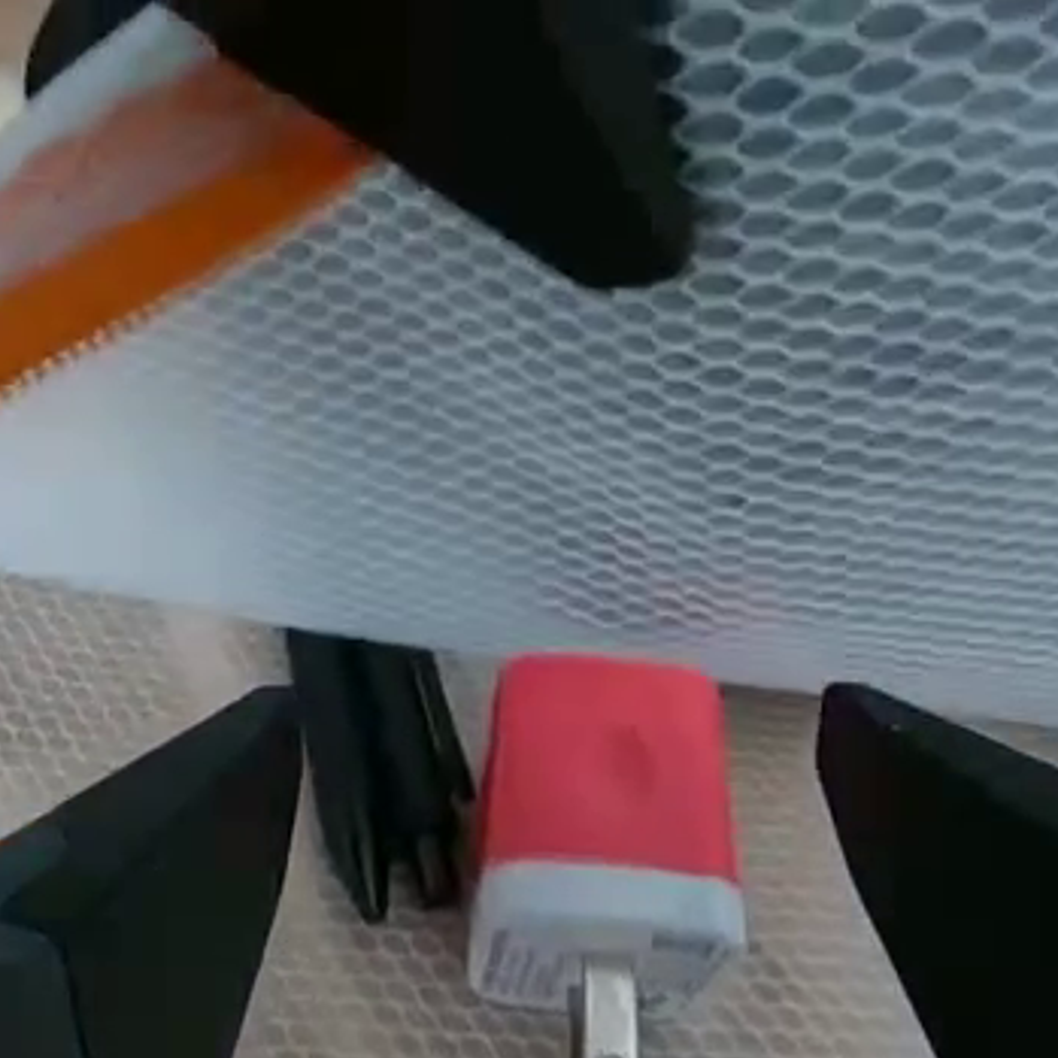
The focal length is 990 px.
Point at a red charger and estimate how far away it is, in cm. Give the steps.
Location: (610, 871)
Opposite edges: (605, 964), (625, 661)
Apparent size = sqrt((625 - 605)**2 + (964 - 661)**2) = 304 px
Actual size ~ 3.8 cm
Depth = focal length * actual size / apparent size = 990 * 3.8 / 304 = 12.4 cm
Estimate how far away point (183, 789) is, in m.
0.078
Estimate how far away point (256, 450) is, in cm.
11.4
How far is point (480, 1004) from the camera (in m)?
0.137
